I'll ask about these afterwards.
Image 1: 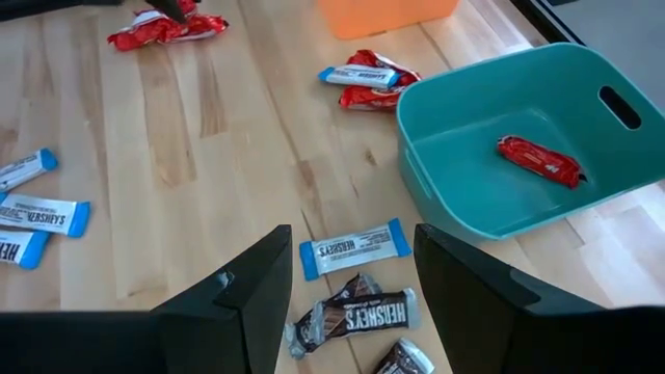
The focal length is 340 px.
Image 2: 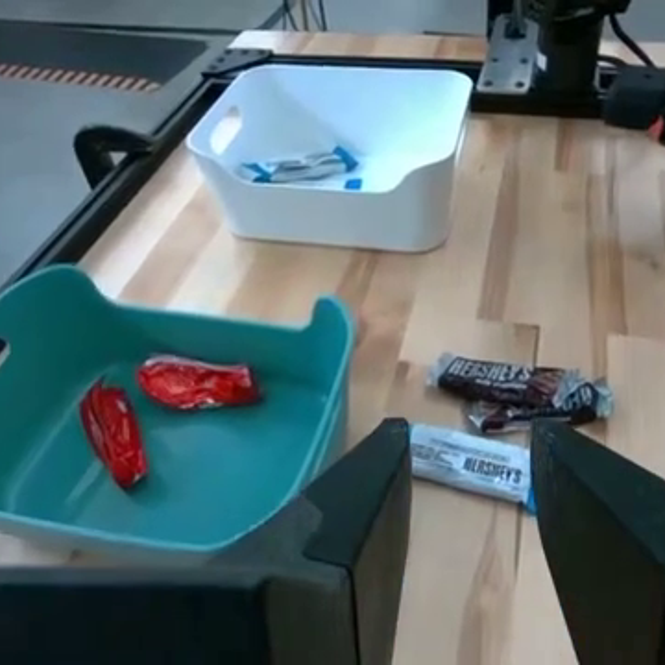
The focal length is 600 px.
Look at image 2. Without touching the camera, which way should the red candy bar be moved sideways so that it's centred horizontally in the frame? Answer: right
